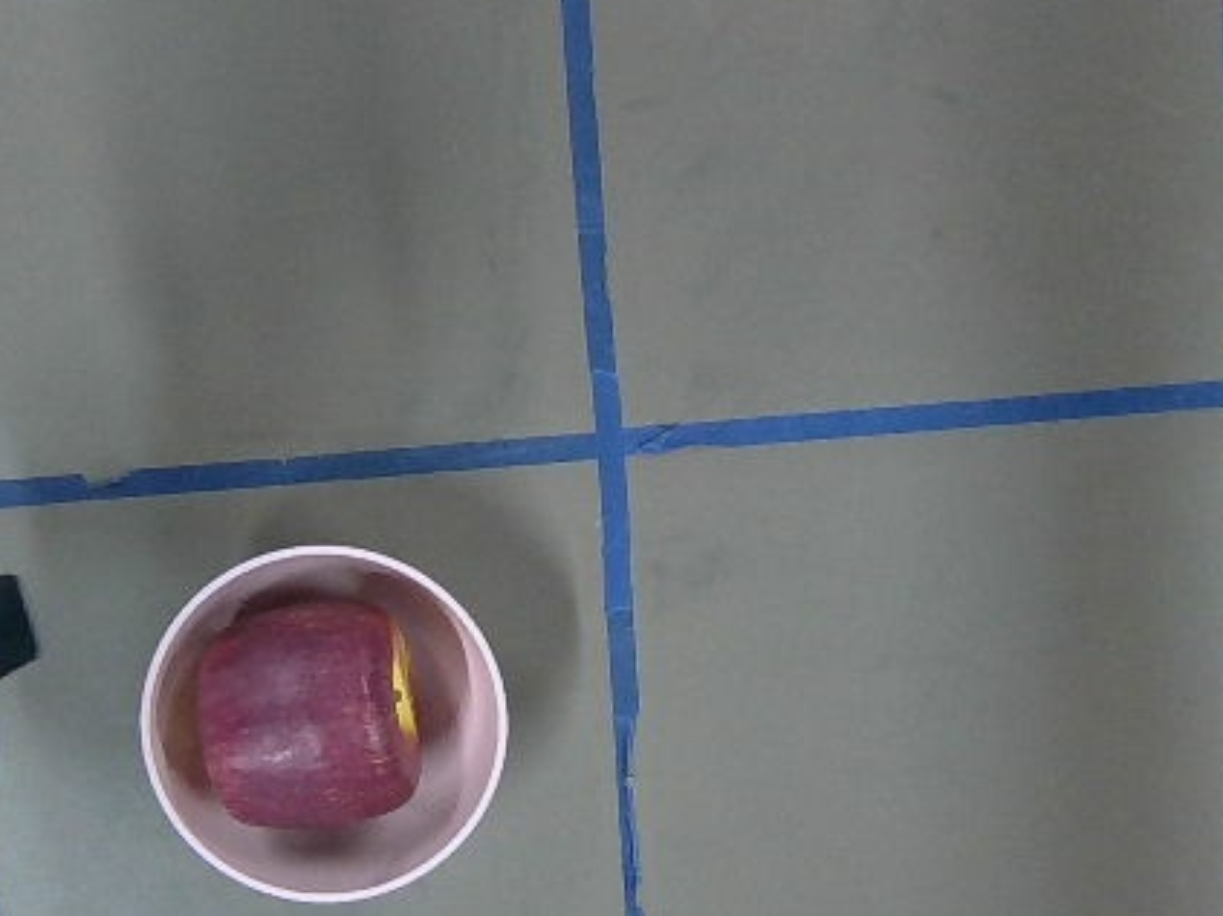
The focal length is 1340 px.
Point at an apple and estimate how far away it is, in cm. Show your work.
Pixel: (299, 718)
Edge pixels: (307, 602), (307, 833)
Apparent span = 833 - 602 = 231 px
Physical span ≈ 7.5 cm
Depth = focal length · physical span / apparent span = 1340 · 7.5 / 231 = 43.5 cm
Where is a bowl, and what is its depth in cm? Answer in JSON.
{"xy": [472, 787], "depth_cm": 46.3}
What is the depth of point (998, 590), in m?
0.496
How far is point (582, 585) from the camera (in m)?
0.493
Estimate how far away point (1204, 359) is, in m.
0.490
